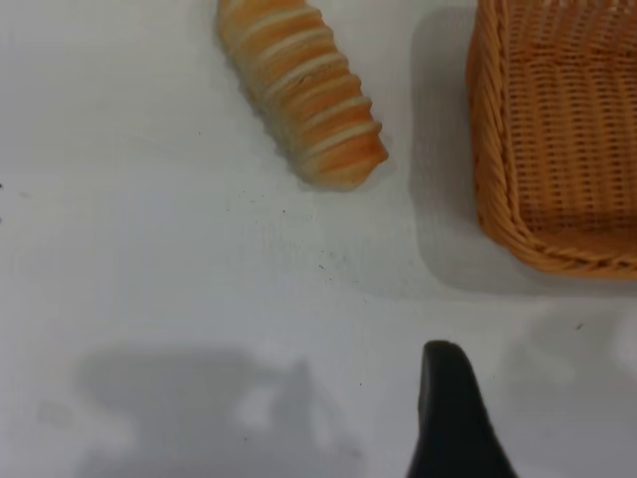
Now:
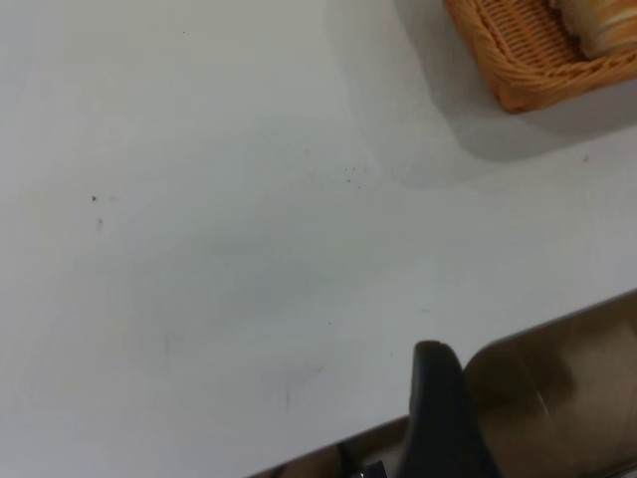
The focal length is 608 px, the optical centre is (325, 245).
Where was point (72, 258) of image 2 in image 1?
out of view
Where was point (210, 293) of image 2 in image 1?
[94, 355]
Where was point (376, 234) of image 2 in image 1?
[324, 341]
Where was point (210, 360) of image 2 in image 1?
[65, 449]
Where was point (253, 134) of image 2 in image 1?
[218, 153]
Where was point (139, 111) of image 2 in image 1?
[81, 66]
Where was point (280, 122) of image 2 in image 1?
[257, 149]
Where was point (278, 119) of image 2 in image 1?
[256, 143]
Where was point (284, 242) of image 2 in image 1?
[210, 315]
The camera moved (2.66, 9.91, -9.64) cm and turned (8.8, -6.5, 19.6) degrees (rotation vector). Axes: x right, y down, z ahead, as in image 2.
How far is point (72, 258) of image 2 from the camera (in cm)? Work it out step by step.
Same point in image 1: out of view, so can't triangulate
Depth ≈ 41.0 cm
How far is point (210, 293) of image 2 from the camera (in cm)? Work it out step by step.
Same point in image 1: (94, 355)
Lens distortion: small
Without the rotation = (94, 355) rotated by (-8.8, 6.5, -19.6) degrees = (226, 510)
Parallax in y = 510 − 293 = 217 px
Pixels from centre = 510 − 245 = 265 px
Depth = (focal length × move down − pixels from centre × move ahead) / parallax = (608 × 9.91 − 265 × (-9.64)) / 217 = (6025.28 − (-2554.6)) / 217 = 8579.88 / 217 = 39.5 cm
